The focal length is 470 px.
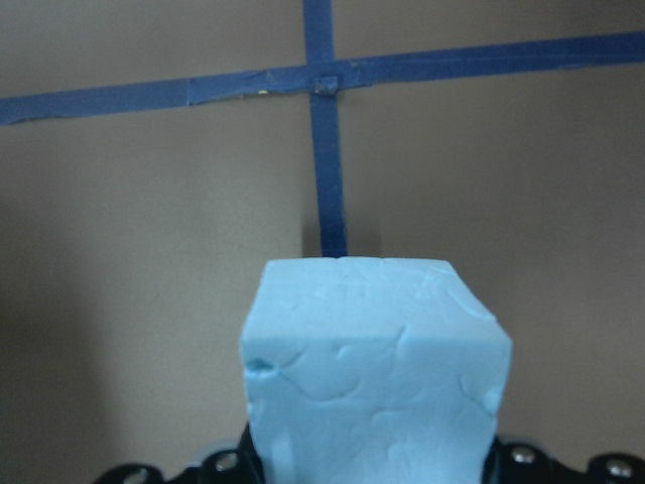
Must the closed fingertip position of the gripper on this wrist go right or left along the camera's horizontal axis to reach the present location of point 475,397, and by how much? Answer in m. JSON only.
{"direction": "right", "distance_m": 0.023}

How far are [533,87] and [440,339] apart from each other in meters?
0.108

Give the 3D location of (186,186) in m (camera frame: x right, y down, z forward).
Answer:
(-0.054, -0.022, 0.183)

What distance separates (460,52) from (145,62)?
0.114 meters

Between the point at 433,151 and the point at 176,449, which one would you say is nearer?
the point at 433,151

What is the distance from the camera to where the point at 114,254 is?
0.628ft

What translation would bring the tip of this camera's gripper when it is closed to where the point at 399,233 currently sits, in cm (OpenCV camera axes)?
(1.7, -6.1, 2.0)

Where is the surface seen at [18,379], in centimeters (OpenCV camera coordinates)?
(-13.7, 6.1, 20.8)

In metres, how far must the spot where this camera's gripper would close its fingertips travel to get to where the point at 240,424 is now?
0.069

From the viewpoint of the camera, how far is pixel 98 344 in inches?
7.92

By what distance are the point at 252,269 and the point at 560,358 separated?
128 mm

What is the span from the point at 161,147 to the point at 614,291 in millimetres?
182

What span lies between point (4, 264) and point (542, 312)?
0.221 metres

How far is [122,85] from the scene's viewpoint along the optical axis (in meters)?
0.176

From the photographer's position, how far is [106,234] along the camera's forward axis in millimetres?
190

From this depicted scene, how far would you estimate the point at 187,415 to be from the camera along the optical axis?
20.6 cm

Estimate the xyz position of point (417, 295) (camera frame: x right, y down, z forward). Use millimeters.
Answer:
(26, 15, 129)

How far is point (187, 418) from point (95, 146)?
0.121 meters

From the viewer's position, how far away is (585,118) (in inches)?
6.54

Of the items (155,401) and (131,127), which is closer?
(131,127)

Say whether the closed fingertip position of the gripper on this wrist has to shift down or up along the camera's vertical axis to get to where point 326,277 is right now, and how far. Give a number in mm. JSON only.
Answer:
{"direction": "up", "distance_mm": 47}

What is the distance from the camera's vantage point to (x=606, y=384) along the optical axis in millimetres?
187

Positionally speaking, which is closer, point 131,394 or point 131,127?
point 131,127

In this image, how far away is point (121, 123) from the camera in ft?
0.588

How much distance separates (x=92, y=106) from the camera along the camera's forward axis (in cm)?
17.9
